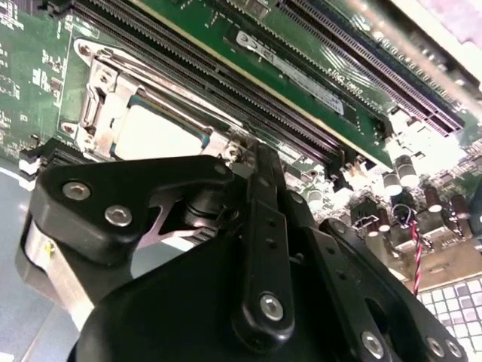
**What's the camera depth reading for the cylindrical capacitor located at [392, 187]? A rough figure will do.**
15 centimeters.

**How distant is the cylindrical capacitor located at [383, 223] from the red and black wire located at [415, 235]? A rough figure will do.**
Approximately 2 centimeters.

